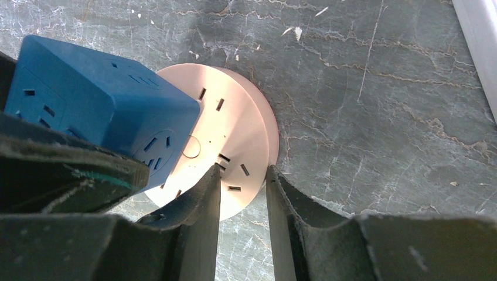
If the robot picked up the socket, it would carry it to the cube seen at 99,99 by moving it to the left in the frame.
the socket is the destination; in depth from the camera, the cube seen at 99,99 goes farther
